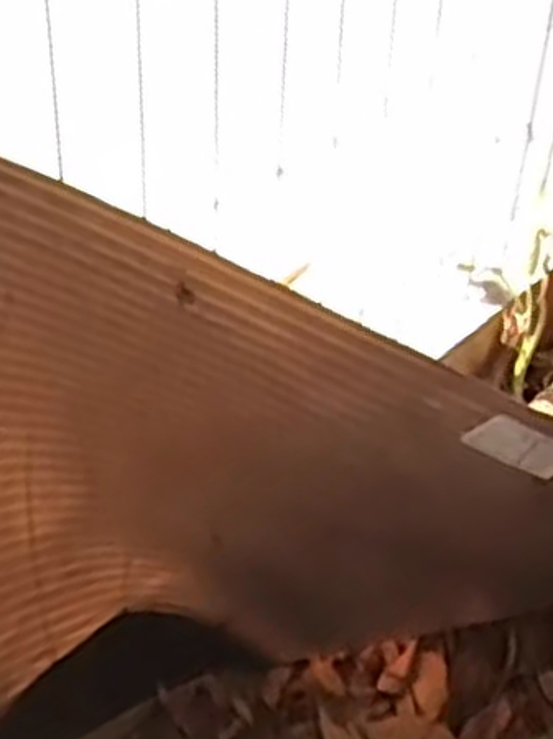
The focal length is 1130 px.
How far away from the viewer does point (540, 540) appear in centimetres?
115.0

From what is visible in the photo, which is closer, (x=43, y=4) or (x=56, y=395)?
(x=43, y=4)

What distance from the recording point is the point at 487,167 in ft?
5.88

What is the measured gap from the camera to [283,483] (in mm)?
1132

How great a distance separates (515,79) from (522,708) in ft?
2.96

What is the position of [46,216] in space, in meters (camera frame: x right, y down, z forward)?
(-0.172, -0.115, 0.847)

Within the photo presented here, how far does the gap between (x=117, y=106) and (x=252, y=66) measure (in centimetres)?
17.5

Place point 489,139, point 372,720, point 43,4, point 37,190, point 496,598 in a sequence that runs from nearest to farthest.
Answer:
point 37,190
point 43,4
point 496,598
point 372,720
point 489,139

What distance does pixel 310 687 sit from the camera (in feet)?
5.02

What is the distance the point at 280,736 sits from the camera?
4.803ft

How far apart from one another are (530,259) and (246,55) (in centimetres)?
88.4

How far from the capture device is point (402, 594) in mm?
1326

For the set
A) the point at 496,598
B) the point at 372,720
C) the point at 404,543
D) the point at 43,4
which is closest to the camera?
the point at 43,4

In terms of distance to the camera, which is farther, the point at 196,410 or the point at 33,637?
the point at 33,637

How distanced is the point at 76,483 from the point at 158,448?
0.348ft

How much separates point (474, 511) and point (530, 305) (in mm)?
753

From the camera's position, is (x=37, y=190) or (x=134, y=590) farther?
(x=134, y=590)

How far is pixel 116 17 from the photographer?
3.212 feet

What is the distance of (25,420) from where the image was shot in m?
1.08

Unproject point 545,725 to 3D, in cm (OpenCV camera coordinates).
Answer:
(34.9, 45.7, 151.1)

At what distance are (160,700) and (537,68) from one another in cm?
105.7

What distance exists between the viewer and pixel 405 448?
1.04 m

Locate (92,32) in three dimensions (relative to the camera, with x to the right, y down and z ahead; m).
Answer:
(-0.160, -0.293, 0.966)
